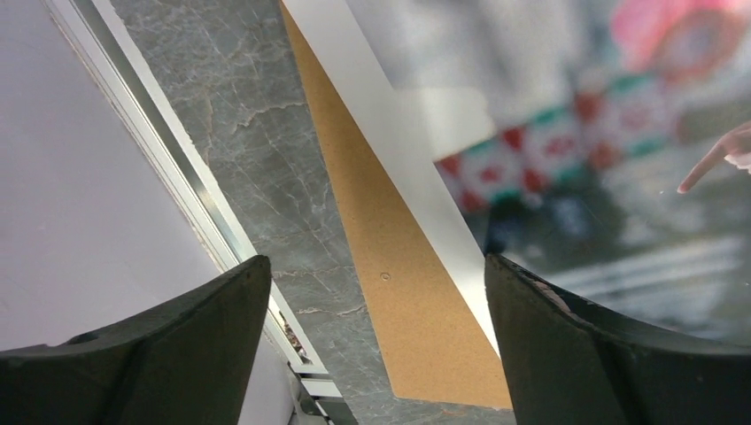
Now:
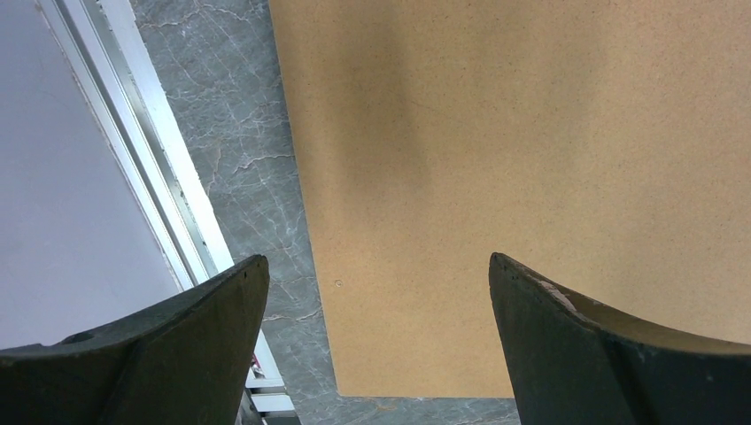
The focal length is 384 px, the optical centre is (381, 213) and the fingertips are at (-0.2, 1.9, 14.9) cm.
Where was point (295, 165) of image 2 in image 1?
[311, 117]
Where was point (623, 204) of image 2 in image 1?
out of view
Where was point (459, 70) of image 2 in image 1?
out of view
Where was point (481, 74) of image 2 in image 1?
out of view
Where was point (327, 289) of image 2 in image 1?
[370, 284]
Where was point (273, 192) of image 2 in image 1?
[287, 158]
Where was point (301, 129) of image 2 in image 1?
[310, 62]
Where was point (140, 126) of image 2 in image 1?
[122, 76]
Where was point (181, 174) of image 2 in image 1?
[180, 138]
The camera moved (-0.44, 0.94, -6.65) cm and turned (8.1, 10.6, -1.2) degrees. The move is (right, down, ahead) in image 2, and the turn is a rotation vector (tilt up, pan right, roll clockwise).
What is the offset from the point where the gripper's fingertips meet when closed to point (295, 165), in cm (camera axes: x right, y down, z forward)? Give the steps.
Same point in image 1: (311, 117)
Lens distortion: small
With the camera's turn undone = (311, 117) rotated by (-8.1, -10.6, 1.2) degrees = (238, 168)
Parallax in x = 238 − 295 = -57 px
Pixels from centre = 238 − 381 = -143 px
Depth = (focal length × move right − pixels from centre × move ahead) ÷ parallax = (384 × (-0.44) − (-143) × (-6.65)) ÷ (-57) = (-168.96 − 950.95) ÷ (-57) = -1119.91 ÷ (-57) = 19.6 cm
Right of the camera = (x − centre x) × depth ÷ focal length = (295 − 381) × 19.6 ÷ 384 = -4.4 cm
Down from the camera = (y − centre y) × depth ÷ focal length = (165 − 213) × 19.6 ÷ 384 = -2.5 cm
Offset = (right, down, depth) − fingertips = (-4.4, -2.5, 19.6) − (-0.2, 1.9, 14.9) = (-4.2, -4.4, 4.7) cm
If I closed now, would that point be between the fingertips? no
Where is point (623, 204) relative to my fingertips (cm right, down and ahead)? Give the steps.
Same point in image 1: out of view, so can't triangulate
Depth by eye ≈ 19.4 cm
Right of the camera ≈ 12.4 cm
Down from the camera ≈ -0.5 cm
Offset = (right, down, depth) − fingertips = (12.4, -0.5, 19.4) − (-0.2, 1.9, 14.9) = (12.6, -2.4, 4.5) cm
If I closed now, would that point be between the fingertips? no
